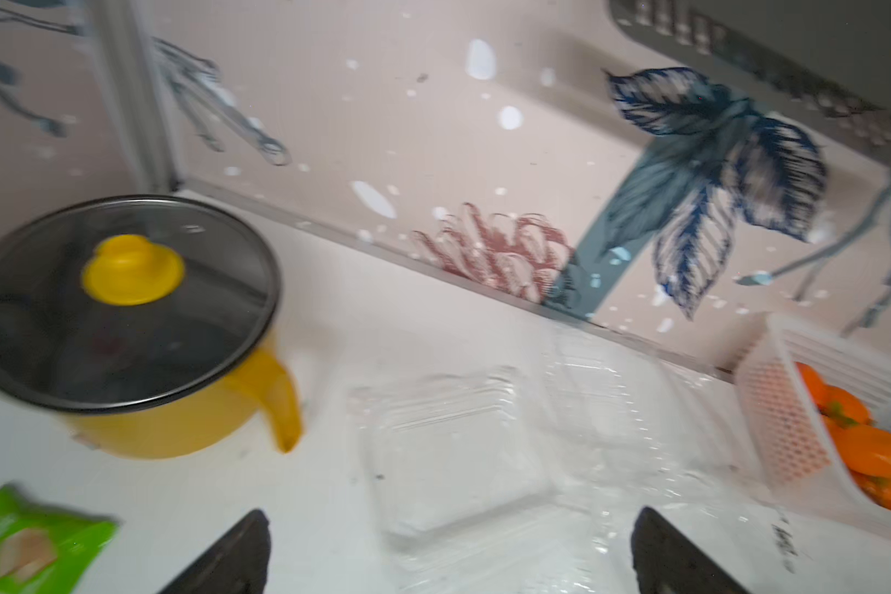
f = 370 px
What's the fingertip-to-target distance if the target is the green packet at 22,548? 0.327 m from the fingertips.
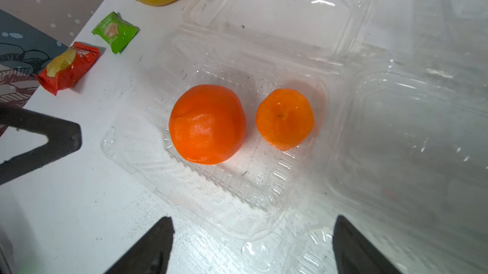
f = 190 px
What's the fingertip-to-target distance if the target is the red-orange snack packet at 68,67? 0.399 m from the fingertips.
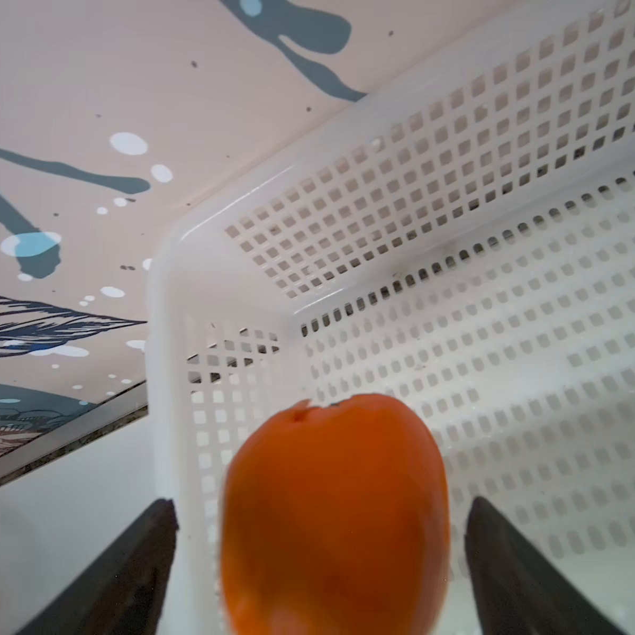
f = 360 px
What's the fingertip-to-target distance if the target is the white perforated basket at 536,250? 0.204 m from the fingertips.
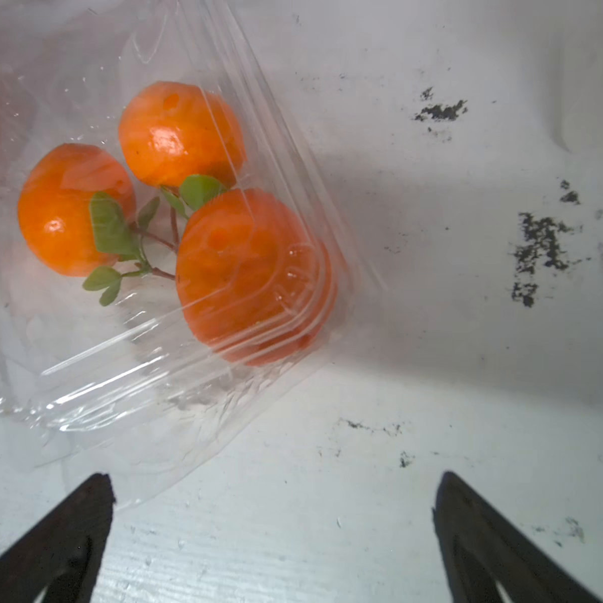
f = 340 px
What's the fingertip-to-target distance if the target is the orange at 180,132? 0.145 m from the fingertips.
